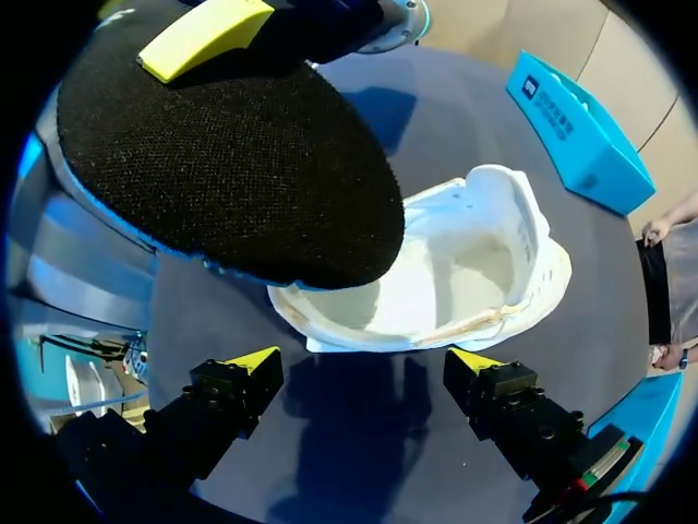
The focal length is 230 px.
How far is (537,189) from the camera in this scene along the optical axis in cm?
26.9

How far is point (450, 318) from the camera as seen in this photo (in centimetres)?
17.6

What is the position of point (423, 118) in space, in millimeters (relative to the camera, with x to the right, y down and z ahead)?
(96, -243, 306)

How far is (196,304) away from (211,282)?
32mm

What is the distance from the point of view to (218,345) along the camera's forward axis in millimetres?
197

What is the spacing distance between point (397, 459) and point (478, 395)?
16.6cm

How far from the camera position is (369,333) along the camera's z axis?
125mm

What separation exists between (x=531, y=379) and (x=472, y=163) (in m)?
0.302

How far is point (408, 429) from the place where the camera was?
0.177 meters

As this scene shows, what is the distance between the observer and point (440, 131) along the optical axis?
0.296 metres

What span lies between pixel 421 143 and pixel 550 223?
0.224 m

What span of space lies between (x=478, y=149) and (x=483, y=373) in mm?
337

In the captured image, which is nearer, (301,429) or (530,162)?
(301,429)

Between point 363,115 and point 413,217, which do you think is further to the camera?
point 363,115

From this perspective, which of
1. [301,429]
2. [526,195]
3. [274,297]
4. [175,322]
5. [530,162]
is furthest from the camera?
[530,162]

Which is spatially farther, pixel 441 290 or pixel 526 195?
pixel 441 290

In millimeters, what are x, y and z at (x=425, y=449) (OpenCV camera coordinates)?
(61, 178, 169)

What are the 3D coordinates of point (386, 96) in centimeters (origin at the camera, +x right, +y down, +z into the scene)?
(4.0, -30.8, 32.6)

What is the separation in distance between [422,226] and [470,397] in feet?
0.384

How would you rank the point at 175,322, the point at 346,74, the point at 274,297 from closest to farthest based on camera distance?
1. the point at 274,297
2. the point at 175,322
3. the point at 346,74

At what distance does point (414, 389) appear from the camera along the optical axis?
19.0 cm

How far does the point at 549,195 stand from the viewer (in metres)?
0.266

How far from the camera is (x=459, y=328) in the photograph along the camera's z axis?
0.340 ft
